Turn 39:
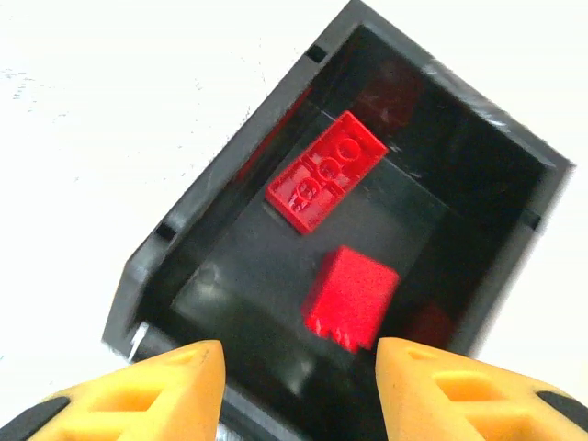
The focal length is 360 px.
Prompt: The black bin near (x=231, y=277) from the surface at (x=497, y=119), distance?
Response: about 5.9 inches

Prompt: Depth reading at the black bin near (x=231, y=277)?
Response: about 7.7 inches

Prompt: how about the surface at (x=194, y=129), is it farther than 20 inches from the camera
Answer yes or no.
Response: no

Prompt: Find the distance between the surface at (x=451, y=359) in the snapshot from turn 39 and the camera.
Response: about 3.0 inches

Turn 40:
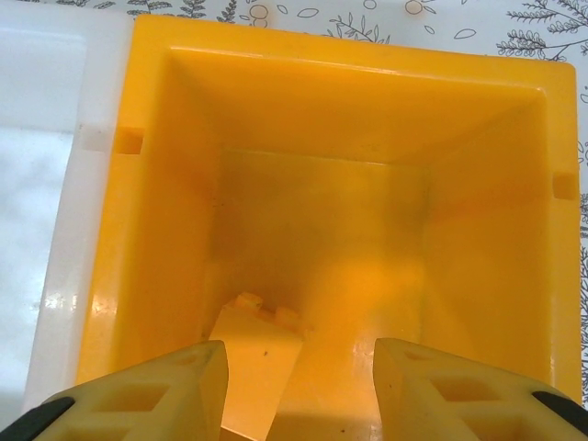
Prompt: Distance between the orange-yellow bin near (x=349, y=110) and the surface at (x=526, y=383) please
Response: about 3.6 inches

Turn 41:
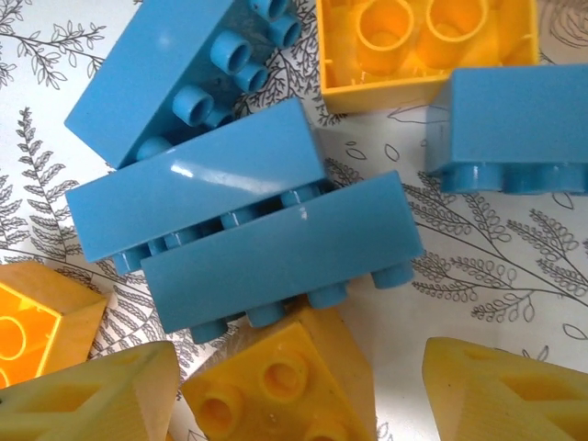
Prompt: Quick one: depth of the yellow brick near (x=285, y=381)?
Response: about 3.0 inches

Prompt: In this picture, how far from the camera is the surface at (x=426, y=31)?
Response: about 3.2 inches

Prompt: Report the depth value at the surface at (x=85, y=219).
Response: about 3.5 inches

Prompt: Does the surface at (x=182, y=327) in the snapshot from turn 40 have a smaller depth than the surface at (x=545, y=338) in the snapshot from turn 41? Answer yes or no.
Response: no

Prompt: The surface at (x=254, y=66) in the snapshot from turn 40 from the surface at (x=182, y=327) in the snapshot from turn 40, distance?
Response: about 3.7 inches

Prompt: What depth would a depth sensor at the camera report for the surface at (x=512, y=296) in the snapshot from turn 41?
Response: about 3.9 inches

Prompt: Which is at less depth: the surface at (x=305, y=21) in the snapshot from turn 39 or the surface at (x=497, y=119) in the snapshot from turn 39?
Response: the surface at (x=497, y=119) in the snapshot from turn 39

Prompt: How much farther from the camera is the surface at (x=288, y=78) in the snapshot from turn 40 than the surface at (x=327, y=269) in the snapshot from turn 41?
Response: 1.2 inches

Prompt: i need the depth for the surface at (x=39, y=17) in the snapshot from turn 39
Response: about 8.1 inches

